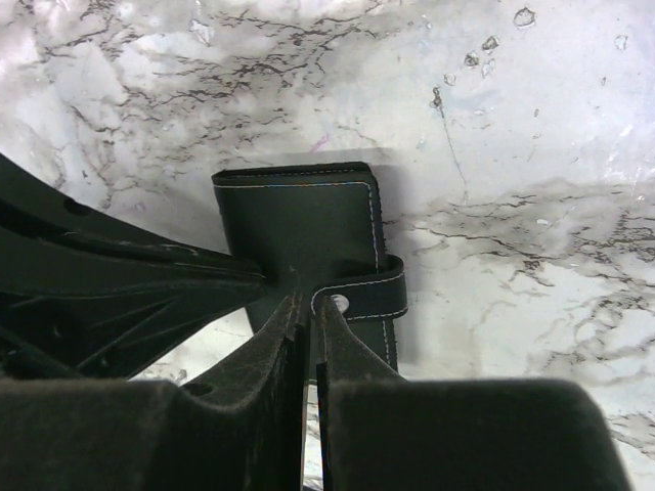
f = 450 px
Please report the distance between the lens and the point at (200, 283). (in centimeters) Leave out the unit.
17.8
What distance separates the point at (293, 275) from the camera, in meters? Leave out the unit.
0.195
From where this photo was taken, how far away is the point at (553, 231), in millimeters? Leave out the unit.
161
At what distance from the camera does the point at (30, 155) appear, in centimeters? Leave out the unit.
25.3
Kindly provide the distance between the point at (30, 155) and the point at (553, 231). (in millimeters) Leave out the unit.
274
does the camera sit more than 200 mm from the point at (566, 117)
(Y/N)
N
